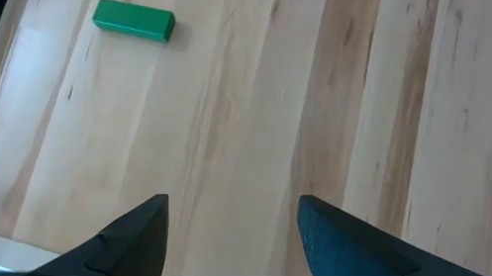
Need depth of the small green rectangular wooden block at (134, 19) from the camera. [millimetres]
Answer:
292 mm
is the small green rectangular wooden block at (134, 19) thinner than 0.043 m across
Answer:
Yep
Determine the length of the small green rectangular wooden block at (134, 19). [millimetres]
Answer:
78 mm
